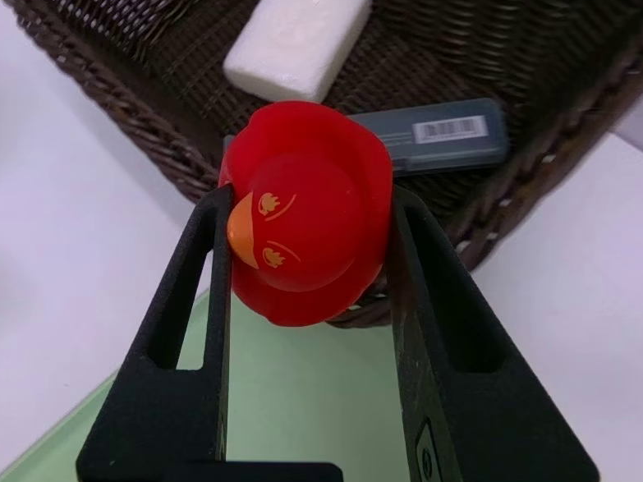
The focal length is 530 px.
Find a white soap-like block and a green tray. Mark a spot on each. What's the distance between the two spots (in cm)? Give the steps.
White soap-like block: at (291, 48), depth ≈ 29.9 cm
Green tray: at (314, 373), depth ≈ 26.9 cm
Difference in the image plane ≈ 17.4 cm
Depth difference = 29.9 - 26.9 = 3.0 cm
Total distance = sqrt(difference in the image plane^2 + depth difference^2) = sqrt(17.4^2 + 3.0^2) = 17.7 cm
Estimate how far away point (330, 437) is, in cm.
25.6
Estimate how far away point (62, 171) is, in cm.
35.6
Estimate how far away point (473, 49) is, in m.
0.288
